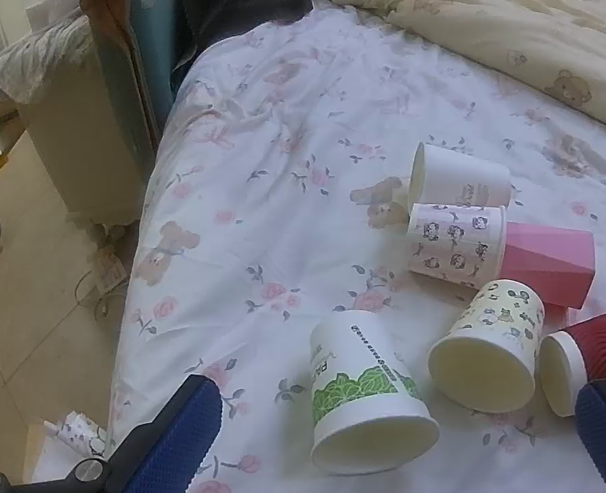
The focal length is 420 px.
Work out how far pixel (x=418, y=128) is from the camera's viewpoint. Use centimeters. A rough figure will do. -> 47
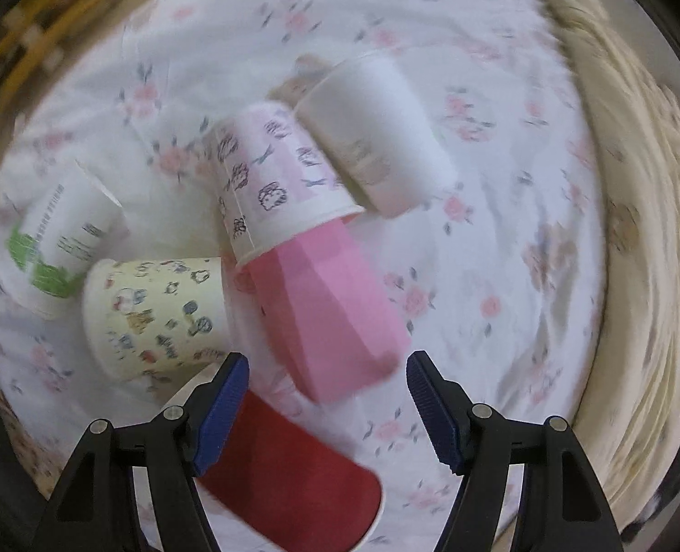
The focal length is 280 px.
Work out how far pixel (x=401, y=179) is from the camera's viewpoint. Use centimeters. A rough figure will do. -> 13
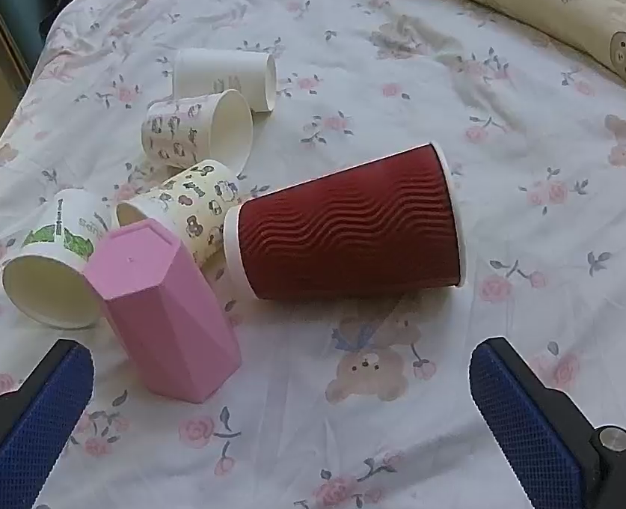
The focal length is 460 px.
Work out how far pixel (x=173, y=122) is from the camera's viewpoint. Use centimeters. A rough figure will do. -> 33
